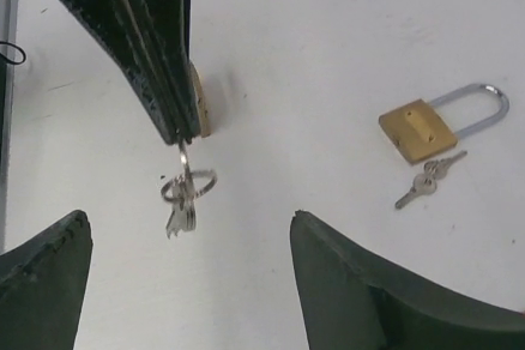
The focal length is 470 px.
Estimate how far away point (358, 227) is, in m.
0.409
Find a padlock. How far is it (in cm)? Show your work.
Location: (416, 130)
Edges: (392, 141), (505, 94)
Size in the image = sqrt((505 - 392)^2 + (141 - 94)^2) = 122 px
Actual size: about 12.1 cm
Distance = focal length * actual size / size in the image = 470 * 12.1 / 122 = 46.6 cm
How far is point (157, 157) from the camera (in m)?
0.485
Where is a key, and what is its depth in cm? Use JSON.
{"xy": [424, 183], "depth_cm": 41.6}
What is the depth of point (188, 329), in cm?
39.2
